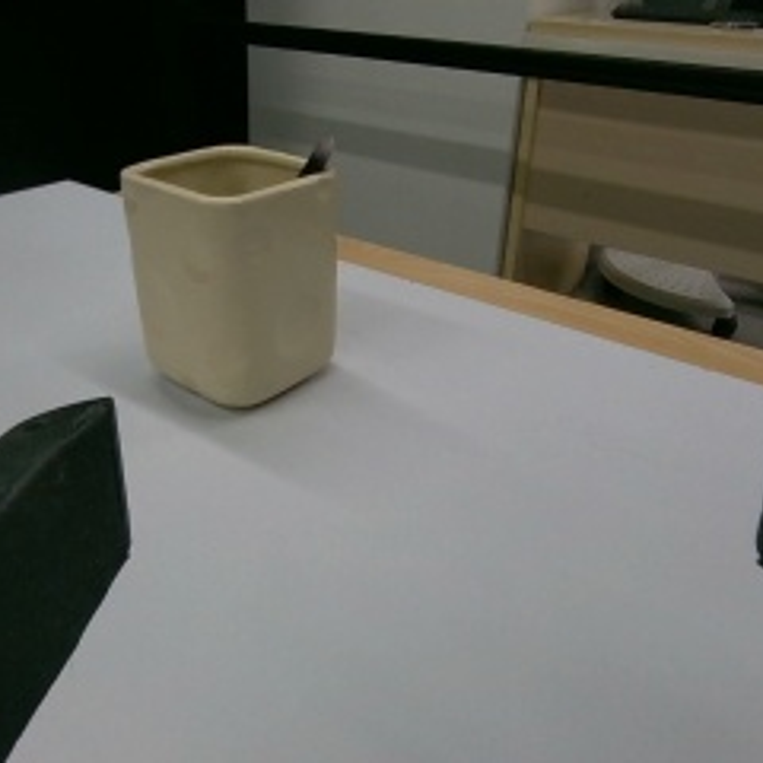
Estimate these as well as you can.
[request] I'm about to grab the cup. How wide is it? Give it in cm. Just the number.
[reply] 9.5
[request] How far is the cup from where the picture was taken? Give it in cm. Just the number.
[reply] 28.3
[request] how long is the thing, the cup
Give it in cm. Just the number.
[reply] 13.5
